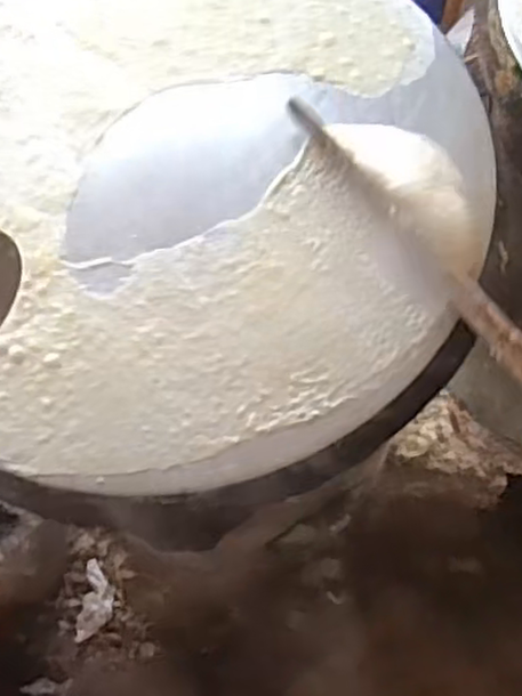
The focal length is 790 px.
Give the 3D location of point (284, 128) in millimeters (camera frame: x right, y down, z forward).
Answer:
(15, -134, 479)

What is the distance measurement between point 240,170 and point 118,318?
11.4 cm

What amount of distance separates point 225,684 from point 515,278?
2.650 feet

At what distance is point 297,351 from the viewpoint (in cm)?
43.4

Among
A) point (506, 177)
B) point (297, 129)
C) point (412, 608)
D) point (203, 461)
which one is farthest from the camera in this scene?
point (412, 608)

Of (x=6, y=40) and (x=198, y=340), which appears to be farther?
(x=6, y=40)

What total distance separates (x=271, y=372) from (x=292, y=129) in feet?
0.505

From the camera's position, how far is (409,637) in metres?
1.170

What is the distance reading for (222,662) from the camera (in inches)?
46.98

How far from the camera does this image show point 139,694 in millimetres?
1175

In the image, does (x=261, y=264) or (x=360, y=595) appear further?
(x=360, y=595)

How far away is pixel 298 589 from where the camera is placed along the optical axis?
1216mm

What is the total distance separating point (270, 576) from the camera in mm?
1223

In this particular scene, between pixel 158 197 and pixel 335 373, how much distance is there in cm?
14.8

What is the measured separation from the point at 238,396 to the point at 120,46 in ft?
0.812

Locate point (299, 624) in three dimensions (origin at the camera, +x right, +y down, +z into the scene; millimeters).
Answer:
(59, 415, 1195)

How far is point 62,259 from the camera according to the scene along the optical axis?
45.9cm

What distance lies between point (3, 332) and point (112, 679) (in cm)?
88.3

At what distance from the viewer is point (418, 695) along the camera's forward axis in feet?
3.738

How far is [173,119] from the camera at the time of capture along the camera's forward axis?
0.486 m

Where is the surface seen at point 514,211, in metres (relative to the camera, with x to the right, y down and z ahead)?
(0.196, -0.105, 0.602)

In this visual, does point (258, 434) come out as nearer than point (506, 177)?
Yes

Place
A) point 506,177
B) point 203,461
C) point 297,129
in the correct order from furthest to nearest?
point 506,177, point 297,129, point 203,461
